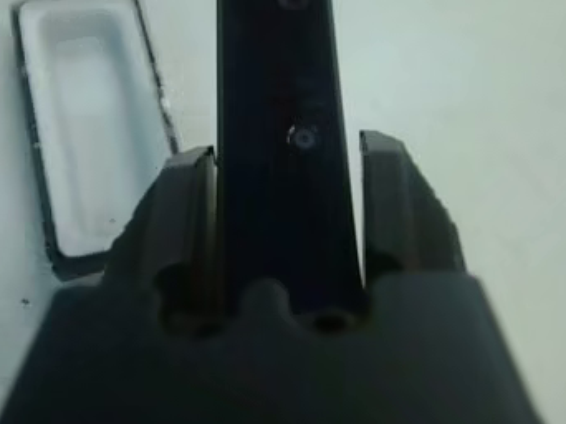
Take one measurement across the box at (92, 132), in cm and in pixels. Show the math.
Physical size ≈ 4.9 cm
Edge pixels: (31, 142), (170, 120)
Size in the image = √((170 - 31)² + (142 - 120)²) = 141 px
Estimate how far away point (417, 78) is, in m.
0.249
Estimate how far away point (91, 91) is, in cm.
19.9
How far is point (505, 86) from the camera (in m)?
0.261
